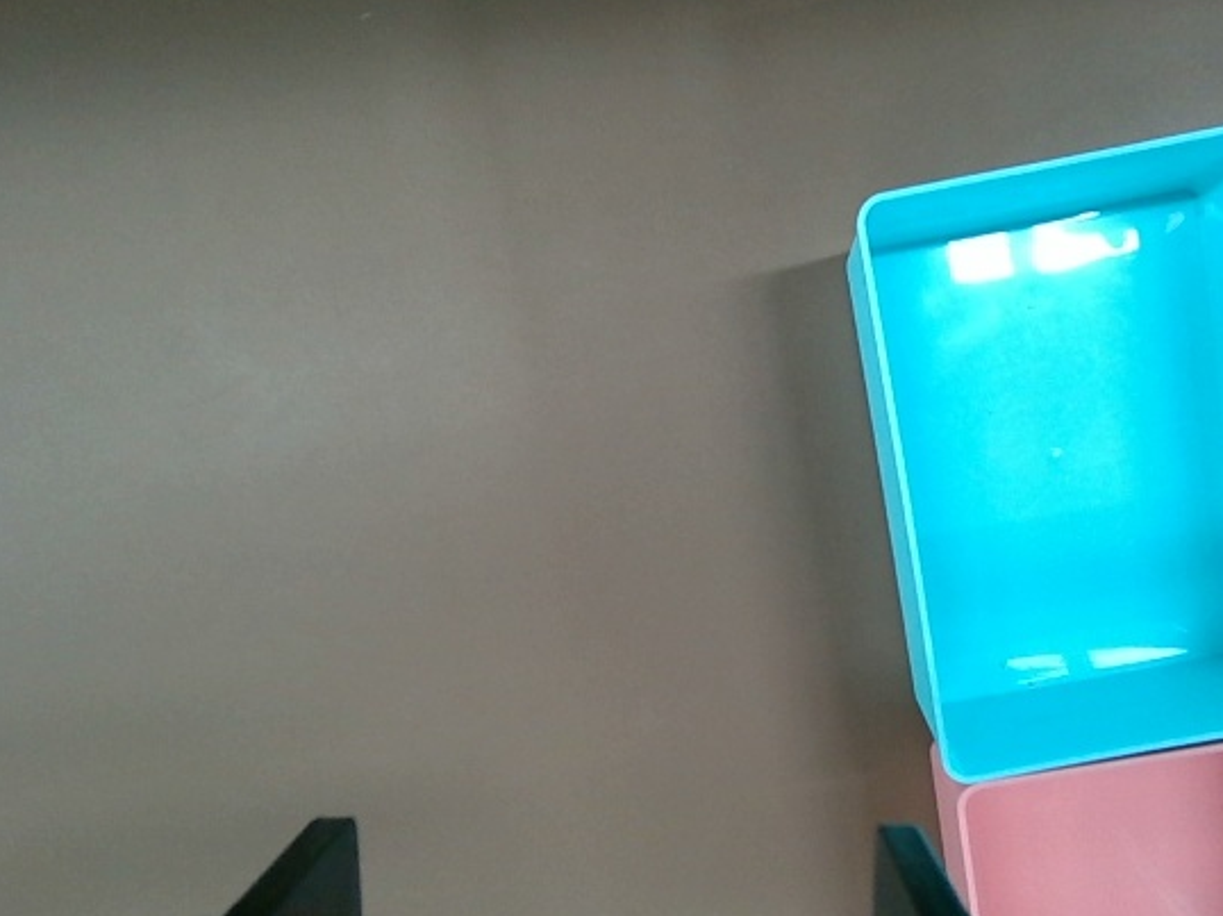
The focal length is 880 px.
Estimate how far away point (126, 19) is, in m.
0.55
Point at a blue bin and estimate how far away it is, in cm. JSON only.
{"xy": [1103, 337], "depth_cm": 56.3}
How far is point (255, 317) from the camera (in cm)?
57.3
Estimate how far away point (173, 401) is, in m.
0.58
